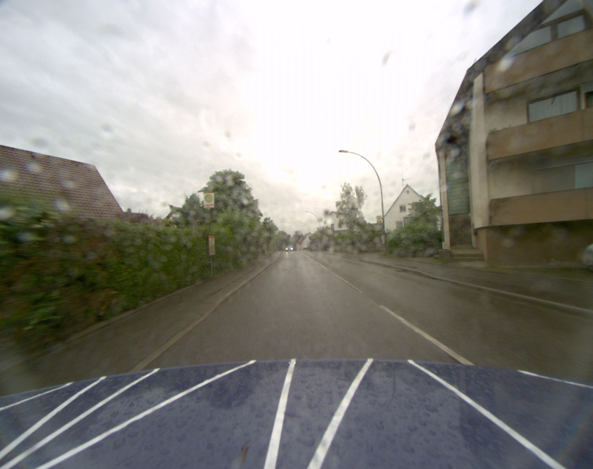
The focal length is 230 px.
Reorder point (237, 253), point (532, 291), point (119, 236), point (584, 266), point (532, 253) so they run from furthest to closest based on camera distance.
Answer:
point (237, 253), point (532, 253), point (584, 266), point (532, 291), point (119, 236)

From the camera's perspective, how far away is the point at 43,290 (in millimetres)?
3148

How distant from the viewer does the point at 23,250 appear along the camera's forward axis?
9.77 ft

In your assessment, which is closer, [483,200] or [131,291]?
[131,291]

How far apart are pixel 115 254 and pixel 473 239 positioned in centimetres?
1874

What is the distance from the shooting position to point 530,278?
7.64 m

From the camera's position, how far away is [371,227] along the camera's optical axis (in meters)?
53.0

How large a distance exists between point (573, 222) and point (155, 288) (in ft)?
44.9

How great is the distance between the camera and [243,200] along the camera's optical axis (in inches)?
1142

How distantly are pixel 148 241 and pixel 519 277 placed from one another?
11.8m

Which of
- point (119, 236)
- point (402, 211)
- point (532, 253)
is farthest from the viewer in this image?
point (402, 211)

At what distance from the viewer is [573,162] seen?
894cm

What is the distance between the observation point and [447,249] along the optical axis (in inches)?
605

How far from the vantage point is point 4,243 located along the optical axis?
2837mm

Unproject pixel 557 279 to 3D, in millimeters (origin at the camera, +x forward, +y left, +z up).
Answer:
(7312, -8341, -1455)

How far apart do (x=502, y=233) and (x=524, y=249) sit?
0.95 metres

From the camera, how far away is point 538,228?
9.40 meters

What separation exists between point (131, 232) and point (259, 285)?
5.32 m

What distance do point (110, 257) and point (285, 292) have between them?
4.99 meters

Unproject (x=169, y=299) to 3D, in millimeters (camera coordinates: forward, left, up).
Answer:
(6605, 3765, -1933)

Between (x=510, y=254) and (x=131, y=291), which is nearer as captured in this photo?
(x=131, y=291)

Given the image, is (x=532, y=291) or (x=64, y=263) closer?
(x=64, y=263)

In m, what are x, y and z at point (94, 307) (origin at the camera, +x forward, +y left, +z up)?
(3.96, 3.61, -1.30)
